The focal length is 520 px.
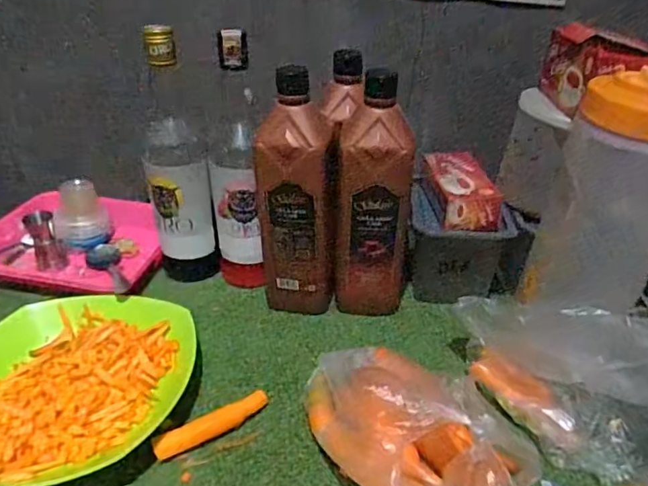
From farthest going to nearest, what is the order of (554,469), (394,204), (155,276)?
(155,276) → (394,204) → (554,469)

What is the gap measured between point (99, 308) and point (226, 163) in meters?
0.204

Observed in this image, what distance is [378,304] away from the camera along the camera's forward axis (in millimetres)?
568

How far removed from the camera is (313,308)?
0.591 metres

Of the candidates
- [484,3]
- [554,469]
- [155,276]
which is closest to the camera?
[554,469]

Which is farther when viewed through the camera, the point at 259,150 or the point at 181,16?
the point at 181,16

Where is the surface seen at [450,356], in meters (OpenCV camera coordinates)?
(0.131, 0.117, 0.534)

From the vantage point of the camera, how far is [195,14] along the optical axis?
155.6 cm

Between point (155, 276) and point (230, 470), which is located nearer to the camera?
point (230, 470)

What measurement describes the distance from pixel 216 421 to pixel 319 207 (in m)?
0.215

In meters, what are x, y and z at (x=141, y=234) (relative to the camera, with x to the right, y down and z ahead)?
(-0.267, -0.012, 0.779)

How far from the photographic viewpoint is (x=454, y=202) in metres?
0.542

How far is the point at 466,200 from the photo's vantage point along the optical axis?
541mm

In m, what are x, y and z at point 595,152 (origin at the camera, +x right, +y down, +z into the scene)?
(0.219, -0.073, 0.412)

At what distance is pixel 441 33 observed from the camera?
1.538 meters

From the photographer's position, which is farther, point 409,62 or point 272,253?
point 409,62

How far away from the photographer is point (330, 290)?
1.903 feet

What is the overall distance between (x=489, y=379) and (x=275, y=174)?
0.281 meters

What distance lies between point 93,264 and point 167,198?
15.5 centimetres

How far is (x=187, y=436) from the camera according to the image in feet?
1.469

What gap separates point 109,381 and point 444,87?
4.528 ft

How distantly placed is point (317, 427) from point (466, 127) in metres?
1.329

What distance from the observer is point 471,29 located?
4.972ft
